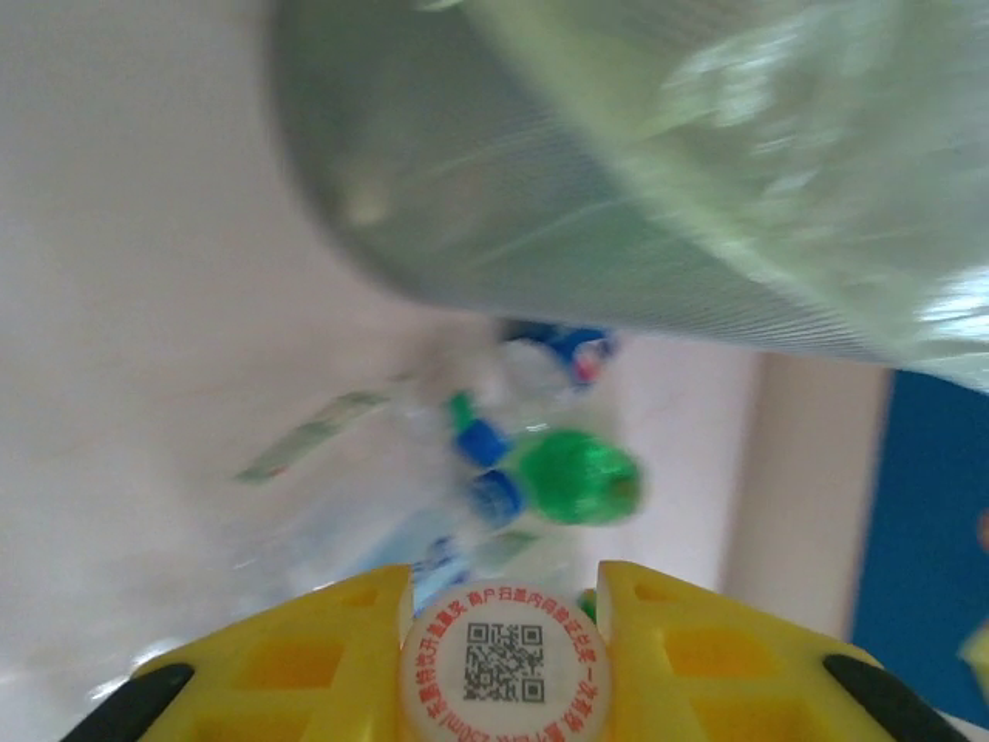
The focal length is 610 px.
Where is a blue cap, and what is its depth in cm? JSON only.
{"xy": [479, 441], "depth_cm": 34.9}
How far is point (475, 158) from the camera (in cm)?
19.6
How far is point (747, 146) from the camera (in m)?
0.12
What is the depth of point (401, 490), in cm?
27.4
